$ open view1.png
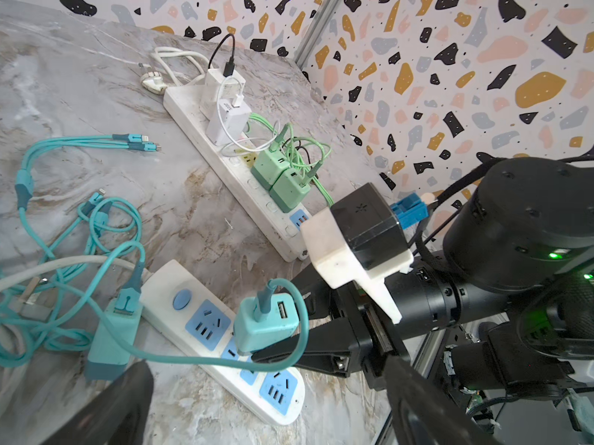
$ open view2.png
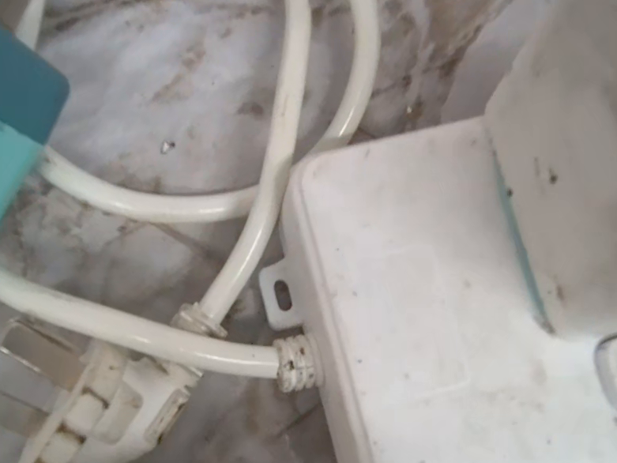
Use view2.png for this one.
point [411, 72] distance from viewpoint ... 0.165 m
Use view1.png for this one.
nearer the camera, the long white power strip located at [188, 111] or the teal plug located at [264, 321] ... the teal plug
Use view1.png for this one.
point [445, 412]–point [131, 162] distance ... 0.353 m
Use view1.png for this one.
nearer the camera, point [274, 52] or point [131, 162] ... point [131, 162]
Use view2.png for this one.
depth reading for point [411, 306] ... 0.108 m
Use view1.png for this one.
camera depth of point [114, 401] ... 0.066 m
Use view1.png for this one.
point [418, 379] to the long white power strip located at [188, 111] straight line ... 0.387 m
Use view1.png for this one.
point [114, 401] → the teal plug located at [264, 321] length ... 0.105 m
